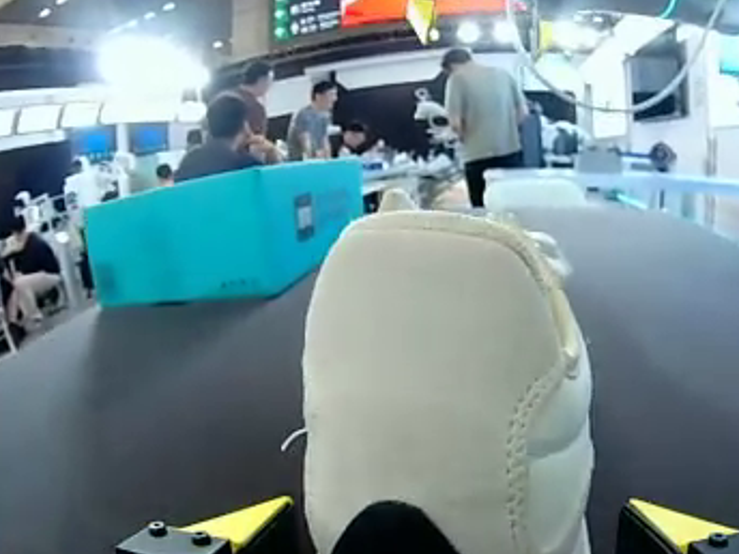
Prompt: Let me know the depth of the spot at pixel <394, 477>. In inches, please. Leave out the unit.
Response: 3

Prompt: How far would I have to move to get from the spot at pixel <329, 18> to the spot at pixel <454, 488> in a straight line in inches? Leave out the unit.
Response: 273

Prompt: The spot at pixel <484, 409> is it farther from camera than the spot at pixel <329, 18>? Answer yes or no.
Response: no

Prompt: Compare the spot at pixel <630, 447> with the spot at pixel <725, 114>: which one is closer to the camera?
Response: spot at pixel <630, 447>

Prompt: Depth of the spot at pixel <454, 488> from the viewer in inches? Leave out the unit.
Response: 3

Prompt: What's the distance between the spot at pixel <725, 114> and the spot at pixel <394, 477> in inches? Leave out the unit.
Response: 199

Prompt: Range to the spot at pixel <639, 514> in inches? Leave out the unit.
Response: 3

